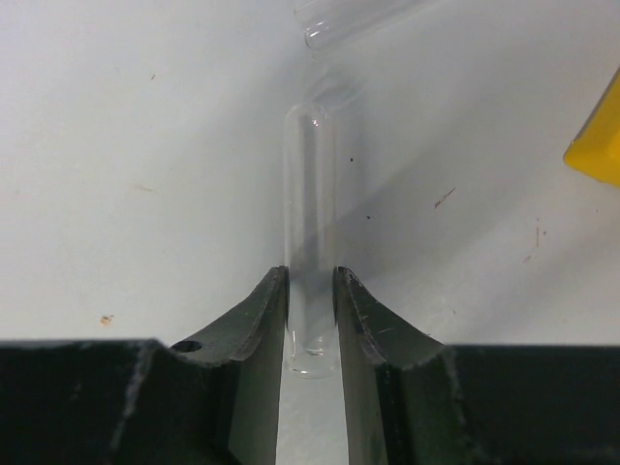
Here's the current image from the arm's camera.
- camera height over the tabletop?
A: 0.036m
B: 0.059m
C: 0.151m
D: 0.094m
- C
